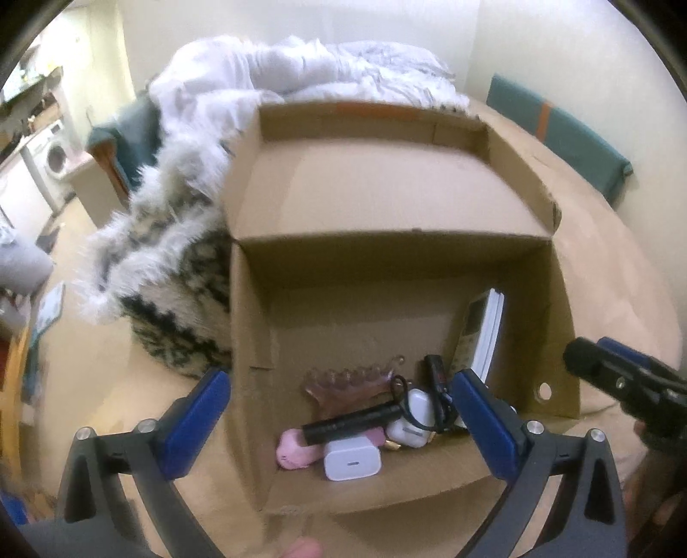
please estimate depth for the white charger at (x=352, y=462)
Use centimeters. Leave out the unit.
17.2
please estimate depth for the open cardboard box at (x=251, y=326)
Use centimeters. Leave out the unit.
18.4
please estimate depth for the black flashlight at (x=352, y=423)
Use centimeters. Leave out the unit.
20.7
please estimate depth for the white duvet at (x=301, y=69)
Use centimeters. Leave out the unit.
58.4
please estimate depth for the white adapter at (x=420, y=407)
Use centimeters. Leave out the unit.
22.3
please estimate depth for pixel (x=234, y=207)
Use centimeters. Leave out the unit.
17.1
